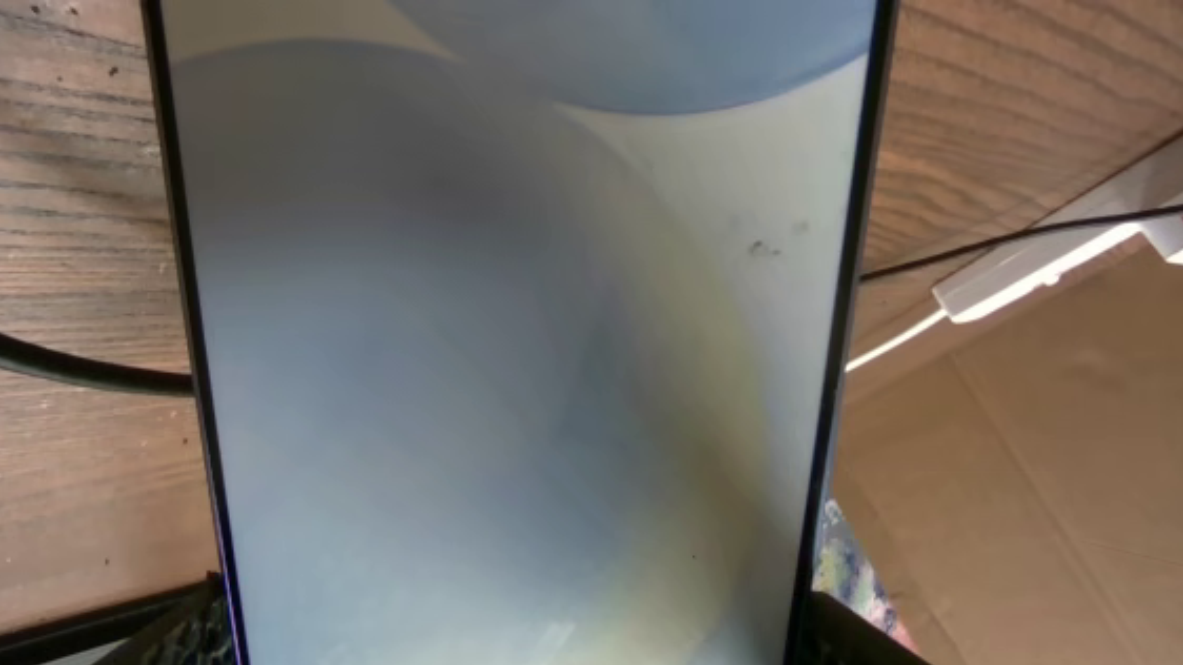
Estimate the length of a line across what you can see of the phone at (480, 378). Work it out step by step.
True size ≈ 7.4 cm
Edge pixels: (196, 378), (840, 378)
Size in pixels = 840 − 196 = 644 px
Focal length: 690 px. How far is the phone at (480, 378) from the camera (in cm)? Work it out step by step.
Distance = focal length × true size ÷ size in pixels = 690 × 7.4 ÷ 644 = 7.9 cm
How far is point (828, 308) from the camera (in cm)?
7.6
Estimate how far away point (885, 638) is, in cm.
7.5
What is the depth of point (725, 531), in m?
0.084
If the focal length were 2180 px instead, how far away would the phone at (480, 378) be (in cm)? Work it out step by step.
Distance = focal length × true size ÷ size in pixels = 2180 × 7.4 ÷ 644 = 25.0 cm
